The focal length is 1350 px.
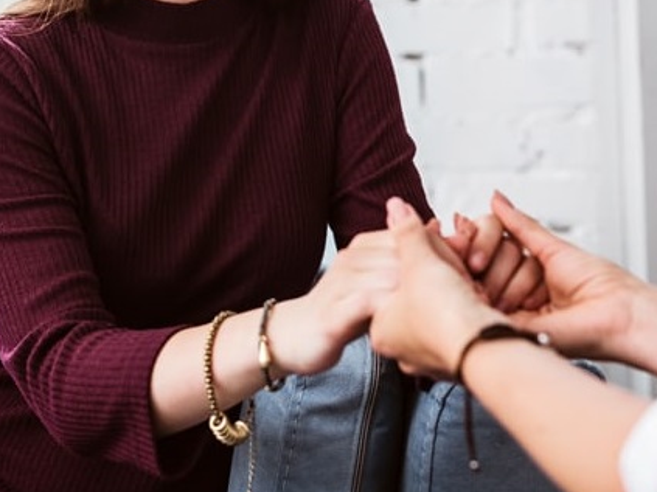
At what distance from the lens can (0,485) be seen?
1.20 metres

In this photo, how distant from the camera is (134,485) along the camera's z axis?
1211mm

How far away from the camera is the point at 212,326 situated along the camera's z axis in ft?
3.50

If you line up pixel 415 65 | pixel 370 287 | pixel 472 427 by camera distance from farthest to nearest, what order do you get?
pixel 415 65 → pixel 472 427 → pixel 370 287

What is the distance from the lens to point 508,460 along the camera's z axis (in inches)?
44.7

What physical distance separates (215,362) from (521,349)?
354 millimetres

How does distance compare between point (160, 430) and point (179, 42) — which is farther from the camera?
point (179, 42)

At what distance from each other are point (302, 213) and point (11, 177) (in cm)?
27

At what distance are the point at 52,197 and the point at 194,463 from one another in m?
0.26

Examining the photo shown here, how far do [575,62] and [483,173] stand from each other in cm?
18

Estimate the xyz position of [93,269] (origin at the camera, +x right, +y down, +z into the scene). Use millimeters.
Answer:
(-208, 21, 1212)

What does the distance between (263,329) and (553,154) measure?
0.77 metres

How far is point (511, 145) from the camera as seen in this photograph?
1710mm

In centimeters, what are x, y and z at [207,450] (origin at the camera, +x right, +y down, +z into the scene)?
(-11, 19, 127)

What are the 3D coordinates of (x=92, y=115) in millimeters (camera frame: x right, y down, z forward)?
(-214, -118, 1240)

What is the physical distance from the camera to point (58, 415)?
3.63 feet

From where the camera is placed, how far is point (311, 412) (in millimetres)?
1192

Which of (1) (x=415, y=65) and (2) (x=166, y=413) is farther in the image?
(1) (x=415, y=65)

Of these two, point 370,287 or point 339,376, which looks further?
point 339,376

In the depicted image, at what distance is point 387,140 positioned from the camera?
1.33 m

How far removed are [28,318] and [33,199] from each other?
0.10 m

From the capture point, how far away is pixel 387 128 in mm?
1328

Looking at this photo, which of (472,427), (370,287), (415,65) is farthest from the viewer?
(415,65)
